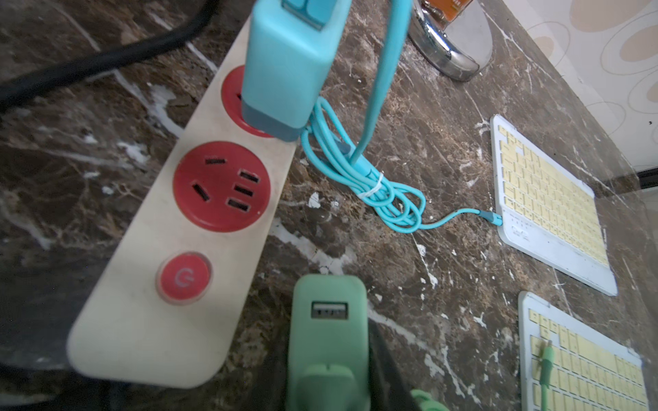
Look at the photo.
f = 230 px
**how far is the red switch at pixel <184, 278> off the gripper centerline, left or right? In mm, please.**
51 to the left

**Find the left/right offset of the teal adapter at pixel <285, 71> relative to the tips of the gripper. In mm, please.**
14 to the left

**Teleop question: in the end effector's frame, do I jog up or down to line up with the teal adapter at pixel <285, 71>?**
up

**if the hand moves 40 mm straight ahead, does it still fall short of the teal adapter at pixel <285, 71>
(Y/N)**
N

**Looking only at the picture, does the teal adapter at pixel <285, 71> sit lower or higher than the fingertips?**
higher

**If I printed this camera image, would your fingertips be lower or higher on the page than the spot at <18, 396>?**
higher

